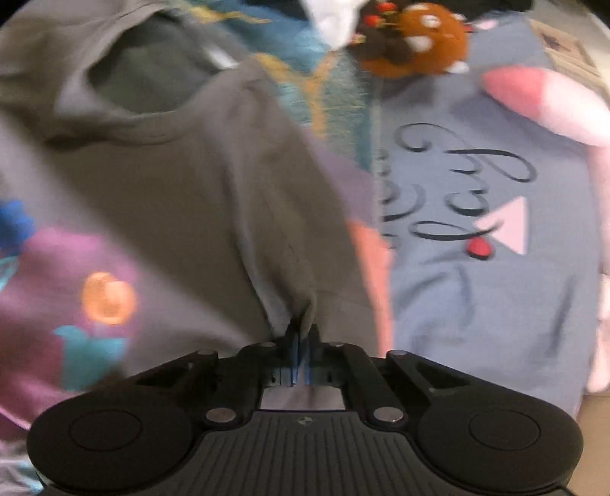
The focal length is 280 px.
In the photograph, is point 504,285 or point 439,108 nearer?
point 504,285

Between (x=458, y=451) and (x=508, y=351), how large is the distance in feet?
1.49

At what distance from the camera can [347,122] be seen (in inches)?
17.58

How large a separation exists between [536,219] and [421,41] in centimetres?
35.8

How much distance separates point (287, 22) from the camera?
25.0cm

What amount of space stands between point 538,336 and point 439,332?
18.3cm

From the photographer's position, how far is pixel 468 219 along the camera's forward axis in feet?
1.39

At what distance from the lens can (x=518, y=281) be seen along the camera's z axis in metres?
0.37

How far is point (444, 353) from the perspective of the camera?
1.324 feet

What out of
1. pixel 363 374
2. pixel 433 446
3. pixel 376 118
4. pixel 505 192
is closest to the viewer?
pixel 433 446

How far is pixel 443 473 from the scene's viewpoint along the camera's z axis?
35 millimetres

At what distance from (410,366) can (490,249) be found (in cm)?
43.2

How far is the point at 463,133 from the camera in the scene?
442 mm

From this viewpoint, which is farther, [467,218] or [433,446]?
[467,218]

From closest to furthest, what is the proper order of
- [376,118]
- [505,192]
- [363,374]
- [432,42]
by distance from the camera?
1. [363,374]
2. [432,42]
3. [505,192]
4. [376,118]

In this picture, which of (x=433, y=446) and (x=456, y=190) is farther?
(x=456, y=190)

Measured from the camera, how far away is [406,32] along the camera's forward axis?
1.026 ft

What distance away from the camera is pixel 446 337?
1.335ft

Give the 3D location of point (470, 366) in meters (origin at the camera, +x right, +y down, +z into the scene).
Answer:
(0.266, 0.164, 0.383)

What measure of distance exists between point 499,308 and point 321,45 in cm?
48.2

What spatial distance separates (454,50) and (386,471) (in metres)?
0.54

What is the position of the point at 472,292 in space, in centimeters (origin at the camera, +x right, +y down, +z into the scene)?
(27.0, 4.4, 40.2)

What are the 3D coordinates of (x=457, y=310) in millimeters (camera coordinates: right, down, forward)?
(244, 72, 407)
